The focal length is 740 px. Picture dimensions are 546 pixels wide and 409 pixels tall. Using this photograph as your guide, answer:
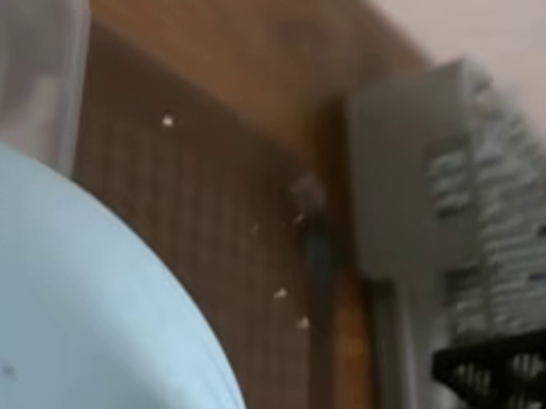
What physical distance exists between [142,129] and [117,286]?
332mm

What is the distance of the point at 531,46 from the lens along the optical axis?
0.844 m

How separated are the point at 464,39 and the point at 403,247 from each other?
0.343 m

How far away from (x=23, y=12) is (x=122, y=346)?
0.192 metres

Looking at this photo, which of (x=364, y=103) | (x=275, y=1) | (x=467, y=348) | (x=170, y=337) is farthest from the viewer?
(x=364, y=103)

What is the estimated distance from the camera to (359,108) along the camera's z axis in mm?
618

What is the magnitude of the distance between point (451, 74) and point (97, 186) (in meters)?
0.325

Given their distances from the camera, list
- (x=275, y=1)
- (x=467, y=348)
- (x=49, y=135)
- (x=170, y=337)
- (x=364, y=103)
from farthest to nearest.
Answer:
(x=364, y=103), (x=275, y=1), (x=467, y=348), (x=49, y=135), (x=170, y=337)

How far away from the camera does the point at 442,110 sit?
1.903 ft

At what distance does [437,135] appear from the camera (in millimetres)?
575

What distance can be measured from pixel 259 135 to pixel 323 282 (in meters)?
0.114

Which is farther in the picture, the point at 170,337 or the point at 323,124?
the point at 323,124

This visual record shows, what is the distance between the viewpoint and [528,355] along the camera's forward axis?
1.188 feet

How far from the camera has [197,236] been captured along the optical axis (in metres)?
0.428

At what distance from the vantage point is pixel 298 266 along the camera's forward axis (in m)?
0.513

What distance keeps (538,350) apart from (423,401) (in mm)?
188

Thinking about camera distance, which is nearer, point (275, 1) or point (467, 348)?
point (467, 348)

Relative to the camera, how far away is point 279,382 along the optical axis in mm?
465

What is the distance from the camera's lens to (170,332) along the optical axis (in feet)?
0.291

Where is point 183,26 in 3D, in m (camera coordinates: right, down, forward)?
(-0.056, -0.110, 0.466)

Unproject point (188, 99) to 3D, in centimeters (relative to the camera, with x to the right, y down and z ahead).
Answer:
(-5.1, -6.2, 44.7)

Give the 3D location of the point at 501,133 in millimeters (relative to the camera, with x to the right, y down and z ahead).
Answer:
(221, -68, 735)

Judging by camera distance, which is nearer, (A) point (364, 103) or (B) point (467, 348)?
(B) point (467, 348)
